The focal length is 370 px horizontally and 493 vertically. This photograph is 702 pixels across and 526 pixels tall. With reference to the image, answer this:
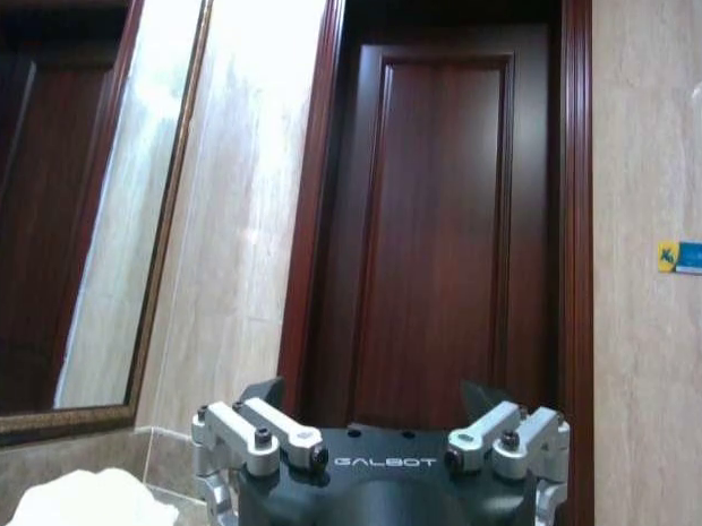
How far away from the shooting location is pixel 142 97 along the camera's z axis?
1.34 m

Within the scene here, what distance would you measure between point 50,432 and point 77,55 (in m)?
1.36

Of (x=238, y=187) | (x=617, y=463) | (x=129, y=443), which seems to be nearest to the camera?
(x=617, y=463)

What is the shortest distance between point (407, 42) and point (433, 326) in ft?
2.44

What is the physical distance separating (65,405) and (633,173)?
1720 millimetres

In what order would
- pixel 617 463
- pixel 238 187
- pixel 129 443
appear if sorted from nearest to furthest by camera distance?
pixel 617 463
pixel 129 443
pixel 238 187

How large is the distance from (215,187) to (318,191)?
36.8 cm

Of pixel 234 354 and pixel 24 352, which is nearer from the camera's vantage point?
pixel 234 354

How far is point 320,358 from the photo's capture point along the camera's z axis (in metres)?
1.12

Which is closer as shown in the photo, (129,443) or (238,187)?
(129,443)

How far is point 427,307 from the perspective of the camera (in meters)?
1.09

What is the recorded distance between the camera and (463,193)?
1.13 meters

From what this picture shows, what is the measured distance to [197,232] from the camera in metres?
1.20

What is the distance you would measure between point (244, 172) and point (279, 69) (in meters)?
0.29

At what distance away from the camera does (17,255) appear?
1459 millimetres

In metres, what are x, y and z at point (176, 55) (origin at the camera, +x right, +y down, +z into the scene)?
(-0.644, -0.570, 1.343)

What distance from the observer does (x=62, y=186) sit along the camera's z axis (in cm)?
146.6

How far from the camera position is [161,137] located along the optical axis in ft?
4.23

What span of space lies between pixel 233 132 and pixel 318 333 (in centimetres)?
58.5

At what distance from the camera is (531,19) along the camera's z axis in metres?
1.17

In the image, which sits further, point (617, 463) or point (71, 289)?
point (71, 289)

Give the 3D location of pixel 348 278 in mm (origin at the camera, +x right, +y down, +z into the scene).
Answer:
(-11, 37, 1153)

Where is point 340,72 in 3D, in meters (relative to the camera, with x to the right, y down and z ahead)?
(-0.038, -0.474, 1.216)
